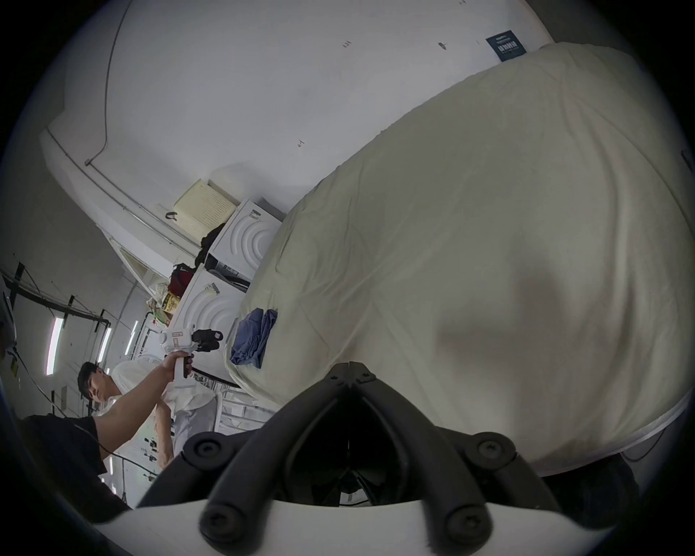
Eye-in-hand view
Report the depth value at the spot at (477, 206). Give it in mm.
About 228 mm.

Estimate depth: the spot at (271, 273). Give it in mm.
Estimated at 834 mm.

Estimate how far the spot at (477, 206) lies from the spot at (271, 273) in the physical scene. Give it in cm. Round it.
79 cm or so.

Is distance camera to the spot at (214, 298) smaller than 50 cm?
no

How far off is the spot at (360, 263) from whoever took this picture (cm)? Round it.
Maybe 37 cm.

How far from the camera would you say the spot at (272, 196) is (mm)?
The depth is 1501 mm.

